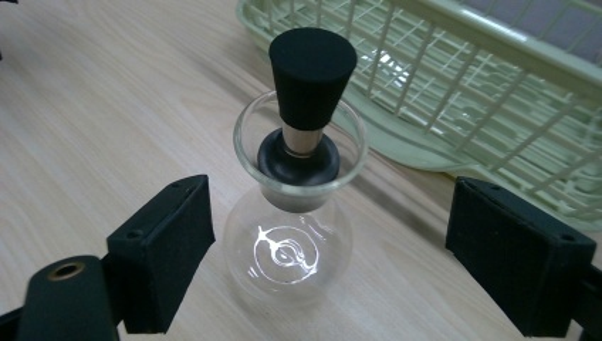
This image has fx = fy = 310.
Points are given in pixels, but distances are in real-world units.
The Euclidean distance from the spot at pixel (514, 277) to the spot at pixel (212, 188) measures 234 mm.
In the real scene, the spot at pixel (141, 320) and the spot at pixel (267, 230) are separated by 184 mm, point to point.
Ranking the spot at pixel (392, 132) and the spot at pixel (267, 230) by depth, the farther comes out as the spot at pixel (392, 132).
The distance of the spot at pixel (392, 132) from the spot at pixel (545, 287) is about 253 mm.
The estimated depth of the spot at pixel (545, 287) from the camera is 67 mm.
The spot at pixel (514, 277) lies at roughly 74 mm from the camera.
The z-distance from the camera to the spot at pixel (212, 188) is 269 mm.
